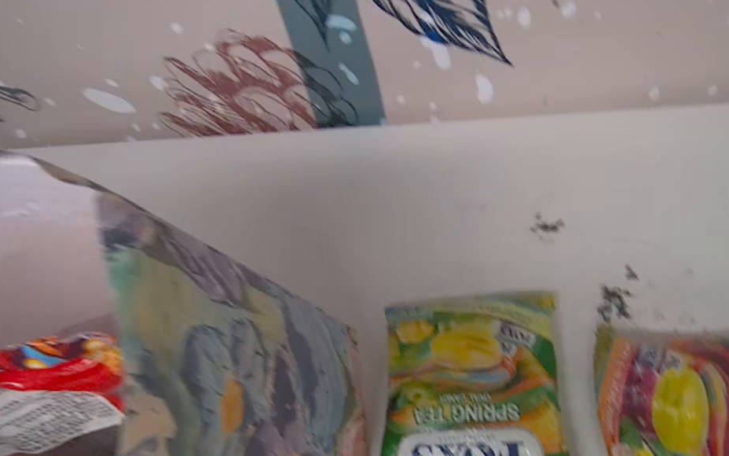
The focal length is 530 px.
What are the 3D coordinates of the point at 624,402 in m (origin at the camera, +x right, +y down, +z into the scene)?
(0.168, 0.105, 0.327)

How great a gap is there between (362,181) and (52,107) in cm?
47.1

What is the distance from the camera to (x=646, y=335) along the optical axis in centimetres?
38.6

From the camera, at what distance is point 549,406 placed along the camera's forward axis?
34.6cm

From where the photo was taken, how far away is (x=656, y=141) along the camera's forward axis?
49.9cm

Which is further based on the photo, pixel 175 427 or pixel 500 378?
pixel 500 378

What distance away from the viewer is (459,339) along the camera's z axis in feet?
1.27

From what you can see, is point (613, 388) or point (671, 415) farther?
point (613, 388)

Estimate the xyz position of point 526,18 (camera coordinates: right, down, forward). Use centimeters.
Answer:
(15.3, -17.9, 52.0)

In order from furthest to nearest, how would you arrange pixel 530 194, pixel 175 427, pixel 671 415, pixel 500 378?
pixel 530 194 > pixel 500 378 > pixel 671 415 > pixel 175 427

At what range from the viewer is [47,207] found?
0.779ft

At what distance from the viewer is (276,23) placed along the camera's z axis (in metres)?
0.59

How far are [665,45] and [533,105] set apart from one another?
0.13 m

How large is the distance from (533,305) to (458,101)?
267 mm

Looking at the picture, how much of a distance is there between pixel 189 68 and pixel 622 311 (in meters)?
0.53

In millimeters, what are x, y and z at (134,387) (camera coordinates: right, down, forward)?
(-65, 43, 147)

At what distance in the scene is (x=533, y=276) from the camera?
1.453 ft

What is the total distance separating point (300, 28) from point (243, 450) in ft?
1.56

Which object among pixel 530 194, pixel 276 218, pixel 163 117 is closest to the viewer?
pixel 530 194

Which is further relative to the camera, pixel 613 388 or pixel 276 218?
pixel 276 218

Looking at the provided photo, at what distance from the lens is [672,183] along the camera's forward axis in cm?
46.4

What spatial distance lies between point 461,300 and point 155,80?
466 mm

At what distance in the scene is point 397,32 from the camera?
56.1cm
